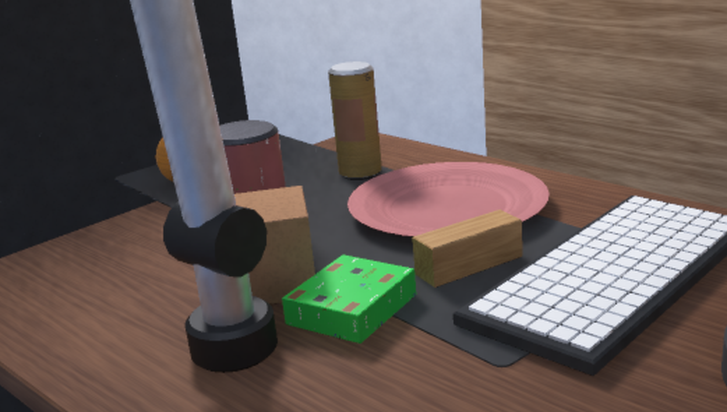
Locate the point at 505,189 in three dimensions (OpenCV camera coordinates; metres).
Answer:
(0.159, -0.019, 0.948)

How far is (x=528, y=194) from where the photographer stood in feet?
3.004

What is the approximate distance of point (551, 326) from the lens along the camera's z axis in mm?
651

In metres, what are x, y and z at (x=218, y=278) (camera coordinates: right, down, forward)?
(-0.109, 0.055, 0.652)

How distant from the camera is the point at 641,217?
0.823m

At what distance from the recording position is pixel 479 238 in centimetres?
77.1

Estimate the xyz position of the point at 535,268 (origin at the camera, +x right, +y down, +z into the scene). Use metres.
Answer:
(0.150, 0.055, 0.742)

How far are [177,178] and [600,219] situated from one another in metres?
0.417

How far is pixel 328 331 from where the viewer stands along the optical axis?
2.300ft

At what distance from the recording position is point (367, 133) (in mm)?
1015

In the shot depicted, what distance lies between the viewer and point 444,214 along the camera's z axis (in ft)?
2.974

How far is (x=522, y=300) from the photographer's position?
0.692 m

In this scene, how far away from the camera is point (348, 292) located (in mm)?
714
